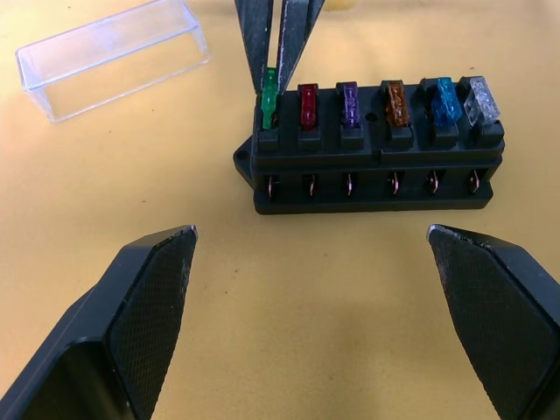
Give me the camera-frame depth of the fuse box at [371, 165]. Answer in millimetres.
130 millimetres.
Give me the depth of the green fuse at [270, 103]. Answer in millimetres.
127 millimetres.
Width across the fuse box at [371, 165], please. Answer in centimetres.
5.1 centimetres.
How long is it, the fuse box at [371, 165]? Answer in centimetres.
10.3 centimetres.
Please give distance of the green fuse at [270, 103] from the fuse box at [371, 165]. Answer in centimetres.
4.4 centimetres.
